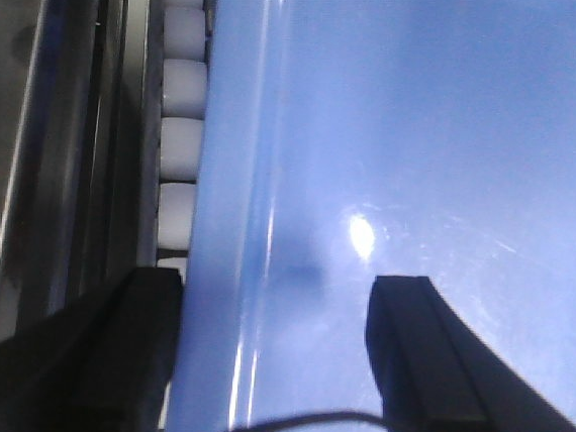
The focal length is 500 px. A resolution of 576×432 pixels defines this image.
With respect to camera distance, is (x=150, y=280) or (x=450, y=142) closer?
(x=150, y=280)

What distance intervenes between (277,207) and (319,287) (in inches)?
1.35

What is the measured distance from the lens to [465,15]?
21.3 centimetres

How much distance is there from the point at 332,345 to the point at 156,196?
0.118 meters

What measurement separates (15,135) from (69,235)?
5.7 cm

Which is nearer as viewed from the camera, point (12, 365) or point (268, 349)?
point (12, 365)

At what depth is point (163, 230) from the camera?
9.53 inches

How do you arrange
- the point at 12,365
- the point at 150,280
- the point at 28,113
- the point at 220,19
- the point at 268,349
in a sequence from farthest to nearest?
the point at 28,113, the point at 268,349, the point at 220,19, the point at 150,280, the point at 12,365

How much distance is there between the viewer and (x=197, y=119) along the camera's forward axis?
0.861 feet

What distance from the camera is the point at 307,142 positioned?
19.6cm

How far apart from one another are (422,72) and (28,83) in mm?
178

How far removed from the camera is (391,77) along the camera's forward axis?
8.04 inches

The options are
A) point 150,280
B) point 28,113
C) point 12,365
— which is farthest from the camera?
point 28,113

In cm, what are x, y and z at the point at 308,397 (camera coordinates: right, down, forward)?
(0.7, 6.5, 18.3)

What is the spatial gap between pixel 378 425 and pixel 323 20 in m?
0.158

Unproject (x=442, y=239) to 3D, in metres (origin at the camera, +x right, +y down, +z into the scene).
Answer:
(0.060, 0.009, 0.198)

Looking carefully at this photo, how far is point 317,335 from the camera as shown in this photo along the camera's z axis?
0.613 ft

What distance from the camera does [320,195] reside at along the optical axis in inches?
7.63

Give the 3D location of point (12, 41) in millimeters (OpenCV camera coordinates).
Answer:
(-131, -83, 232)

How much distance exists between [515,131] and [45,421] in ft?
0.659

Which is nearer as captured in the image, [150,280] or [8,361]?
[8,361]

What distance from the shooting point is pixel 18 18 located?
236 mm

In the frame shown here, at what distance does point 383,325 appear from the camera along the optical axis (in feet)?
0.337
